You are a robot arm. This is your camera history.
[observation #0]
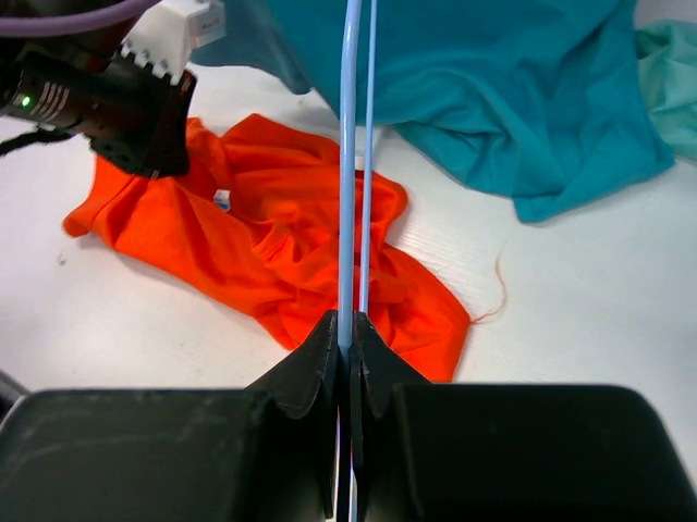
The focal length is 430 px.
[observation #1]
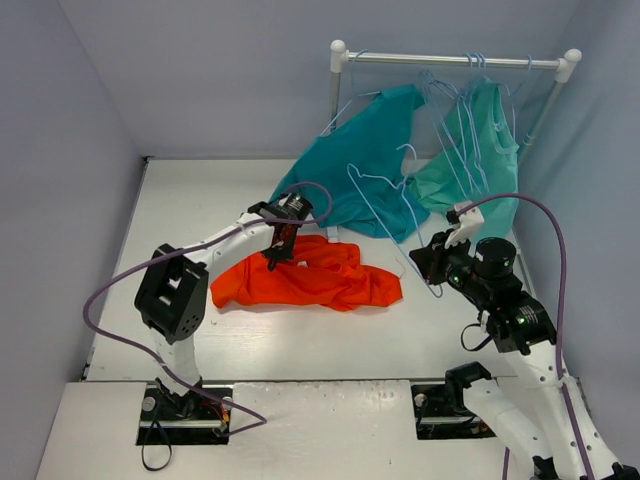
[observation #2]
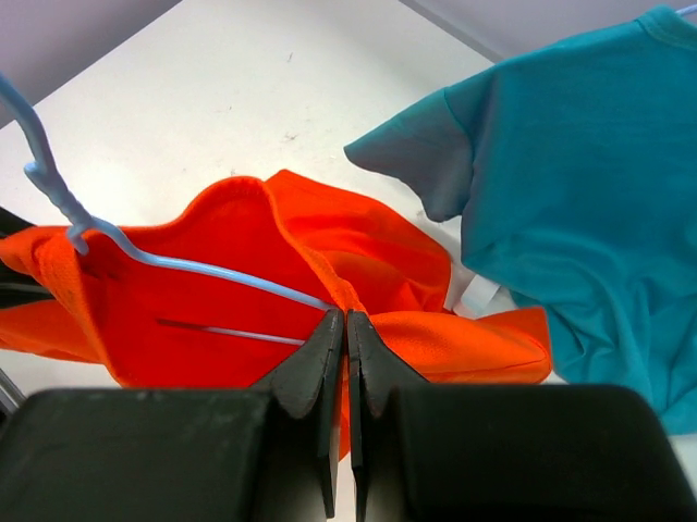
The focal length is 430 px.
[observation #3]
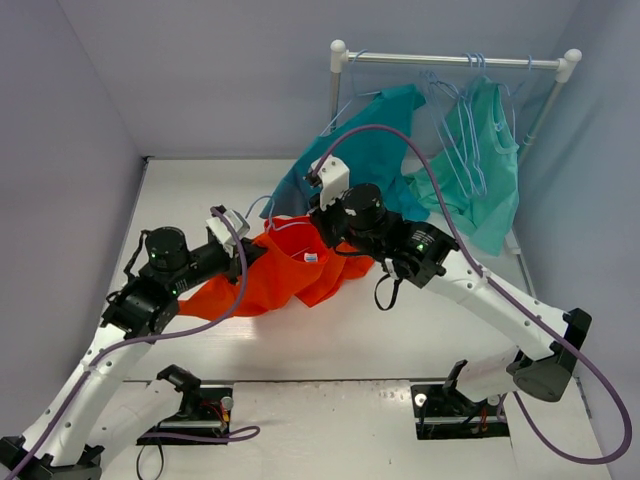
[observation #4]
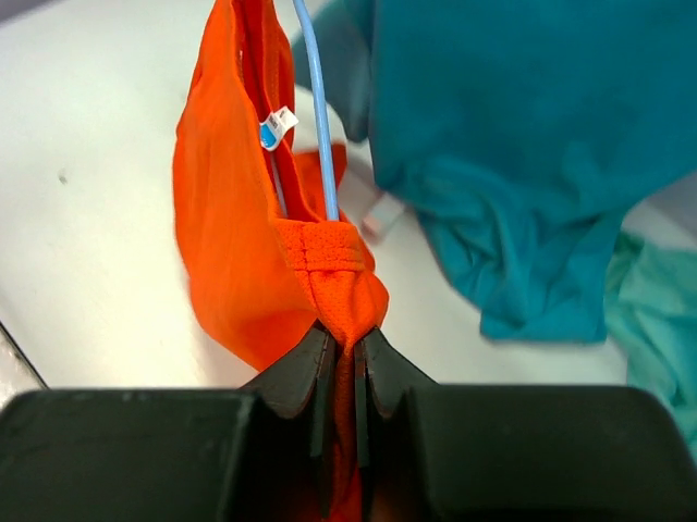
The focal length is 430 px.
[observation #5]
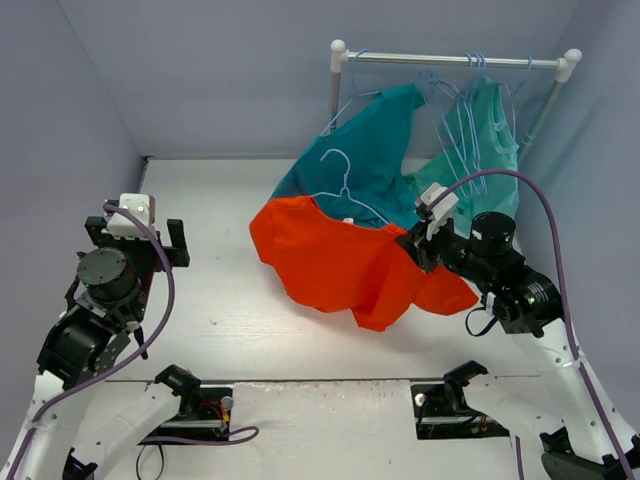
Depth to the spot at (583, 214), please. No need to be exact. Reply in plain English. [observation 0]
About 404 millimetres.
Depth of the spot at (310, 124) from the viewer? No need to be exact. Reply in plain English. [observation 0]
The camera is 518 millimetres from the spot at (310, 124).
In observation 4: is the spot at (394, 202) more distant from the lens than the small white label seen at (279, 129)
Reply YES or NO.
YES
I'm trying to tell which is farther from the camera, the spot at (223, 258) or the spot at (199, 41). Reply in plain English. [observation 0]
The spot at (223, 258) is farther.
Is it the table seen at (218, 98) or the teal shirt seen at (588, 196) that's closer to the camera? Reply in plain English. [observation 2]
Should be the teal shirt.
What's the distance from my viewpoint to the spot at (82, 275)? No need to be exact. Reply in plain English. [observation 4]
I'd say 473 millimetres.
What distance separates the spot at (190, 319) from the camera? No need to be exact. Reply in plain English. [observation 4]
I'd say 466 millimetres.
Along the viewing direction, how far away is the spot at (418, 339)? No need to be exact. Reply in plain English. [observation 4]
Depth: 483 millimetres.
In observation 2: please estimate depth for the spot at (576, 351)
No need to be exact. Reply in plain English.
About 452 millimetres from the camera.
